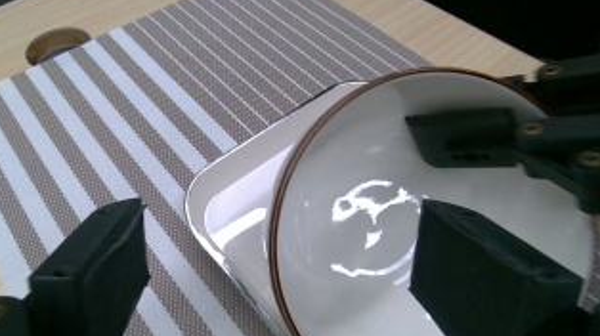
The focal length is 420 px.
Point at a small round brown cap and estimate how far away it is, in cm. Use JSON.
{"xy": [58, 44], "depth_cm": 31.7}
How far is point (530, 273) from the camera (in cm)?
6.5
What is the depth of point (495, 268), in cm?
7.1
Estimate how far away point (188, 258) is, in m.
0.218
